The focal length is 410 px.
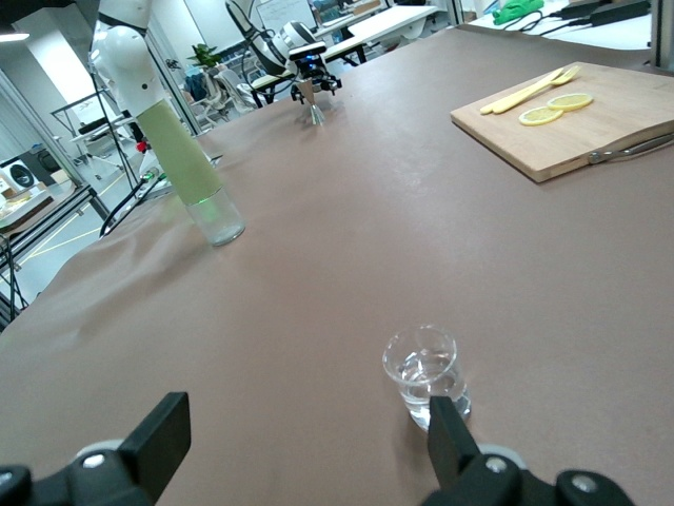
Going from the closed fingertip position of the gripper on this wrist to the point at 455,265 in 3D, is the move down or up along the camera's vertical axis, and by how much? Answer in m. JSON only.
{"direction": "up", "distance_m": 0.049}

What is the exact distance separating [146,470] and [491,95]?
2.787ft

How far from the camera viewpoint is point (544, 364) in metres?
0.29

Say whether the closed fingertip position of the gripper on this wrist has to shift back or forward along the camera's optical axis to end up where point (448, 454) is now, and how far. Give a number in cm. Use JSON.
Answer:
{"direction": "back", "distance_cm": 4.2}

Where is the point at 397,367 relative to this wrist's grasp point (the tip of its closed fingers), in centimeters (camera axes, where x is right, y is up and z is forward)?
(5.5, -2.5, 14.4)

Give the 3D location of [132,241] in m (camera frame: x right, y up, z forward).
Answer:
(-0.447, 0.028, 0.875)

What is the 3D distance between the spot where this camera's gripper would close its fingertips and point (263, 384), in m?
0.23

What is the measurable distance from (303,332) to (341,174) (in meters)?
0.40

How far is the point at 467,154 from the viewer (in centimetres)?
61.4

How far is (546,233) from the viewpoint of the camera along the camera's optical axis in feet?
1.31

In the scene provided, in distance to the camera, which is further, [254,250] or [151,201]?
[151,201]

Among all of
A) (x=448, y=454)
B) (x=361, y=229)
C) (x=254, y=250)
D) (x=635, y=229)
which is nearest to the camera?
(x=448, y=454)

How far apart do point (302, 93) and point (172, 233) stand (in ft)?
1.74

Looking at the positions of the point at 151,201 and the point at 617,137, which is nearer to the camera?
the point at 617,137

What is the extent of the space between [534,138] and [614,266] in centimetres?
26.1

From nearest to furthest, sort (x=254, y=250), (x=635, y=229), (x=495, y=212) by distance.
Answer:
1. (x=635, y=229)
2. (x=495, y=212)
3. (x=254, y=250)

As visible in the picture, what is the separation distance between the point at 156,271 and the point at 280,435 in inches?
18.58

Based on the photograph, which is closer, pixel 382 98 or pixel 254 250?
pixel 254 250

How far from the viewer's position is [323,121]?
111.6 centimetres

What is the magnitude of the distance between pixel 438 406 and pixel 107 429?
0.40 m

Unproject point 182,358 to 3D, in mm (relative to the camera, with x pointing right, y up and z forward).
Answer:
(-176, -117, 456)

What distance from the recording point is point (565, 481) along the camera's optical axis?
0.10 m

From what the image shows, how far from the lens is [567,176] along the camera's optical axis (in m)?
0.47

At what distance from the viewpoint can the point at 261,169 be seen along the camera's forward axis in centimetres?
97.1

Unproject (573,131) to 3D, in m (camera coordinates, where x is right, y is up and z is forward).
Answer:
(0.297, 0.157, 0.512)

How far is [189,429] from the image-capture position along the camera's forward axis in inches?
5.87

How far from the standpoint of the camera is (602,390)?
0.26 metres
